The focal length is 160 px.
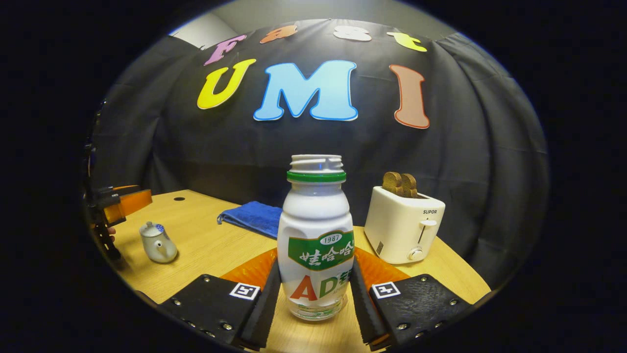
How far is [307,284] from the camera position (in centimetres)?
8.6

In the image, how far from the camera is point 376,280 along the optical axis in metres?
0.073

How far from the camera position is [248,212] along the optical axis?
0.470m

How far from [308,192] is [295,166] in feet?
0.062

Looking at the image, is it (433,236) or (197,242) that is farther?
(197,242)

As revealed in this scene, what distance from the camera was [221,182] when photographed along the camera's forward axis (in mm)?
580

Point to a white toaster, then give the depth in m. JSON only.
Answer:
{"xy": [403, 225], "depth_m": 0.242}

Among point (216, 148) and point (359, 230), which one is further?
point (216, 148)

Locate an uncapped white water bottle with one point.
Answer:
(316, 245)

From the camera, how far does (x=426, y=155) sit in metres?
0.419

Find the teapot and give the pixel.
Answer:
(157, 242)

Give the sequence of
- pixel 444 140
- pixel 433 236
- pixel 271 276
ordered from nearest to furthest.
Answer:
pixel 271 276 → pixel 433 236 → pixel 444 140

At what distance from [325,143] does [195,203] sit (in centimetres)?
59.9

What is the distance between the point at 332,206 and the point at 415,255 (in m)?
0.288

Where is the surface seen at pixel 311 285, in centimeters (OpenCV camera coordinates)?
(-0.2, 8.2, 8.5)

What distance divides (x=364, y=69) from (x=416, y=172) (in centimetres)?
44.8

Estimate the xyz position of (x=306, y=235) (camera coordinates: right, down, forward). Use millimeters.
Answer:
(-4, 34, 81)

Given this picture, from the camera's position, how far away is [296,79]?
1.455 ft

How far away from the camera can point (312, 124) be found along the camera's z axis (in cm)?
46.5

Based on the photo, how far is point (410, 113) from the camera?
15.93 inches
